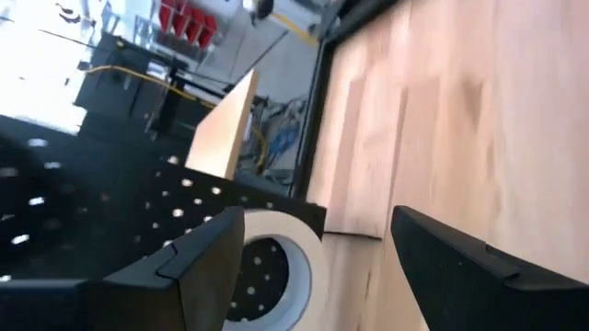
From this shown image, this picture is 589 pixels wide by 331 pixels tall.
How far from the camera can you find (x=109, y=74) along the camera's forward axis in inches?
81.10

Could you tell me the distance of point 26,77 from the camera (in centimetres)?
254.3

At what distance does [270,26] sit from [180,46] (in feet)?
5.369

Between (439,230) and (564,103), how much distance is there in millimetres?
160

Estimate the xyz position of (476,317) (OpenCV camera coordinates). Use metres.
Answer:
(0.040, 0.033, 0.066)

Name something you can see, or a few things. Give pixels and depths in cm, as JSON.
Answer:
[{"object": "tape", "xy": [277, 268], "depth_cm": 26.7}]

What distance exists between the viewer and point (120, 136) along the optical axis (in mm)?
2105

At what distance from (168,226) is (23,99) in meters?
3.242

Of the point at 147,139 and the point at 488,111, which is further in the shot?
the point at 147,139

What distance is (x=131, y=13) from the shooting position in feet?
13.034

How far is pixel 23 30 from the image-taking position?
2.585m

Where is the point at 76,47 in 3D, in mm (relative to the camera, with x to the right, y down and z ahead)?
(-2036, -1124, 2730)

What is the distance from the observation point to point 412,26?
309 millimetres

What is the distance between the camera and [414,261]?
92mm

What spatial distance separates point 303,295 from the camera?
242 millimetres

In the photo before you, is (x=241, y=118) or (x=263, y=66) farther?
(x=263, y=66)

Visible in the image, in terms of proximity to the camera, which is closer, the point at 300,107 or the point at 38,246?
the point at 38,246

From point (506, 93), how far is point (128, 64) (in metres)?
2.412
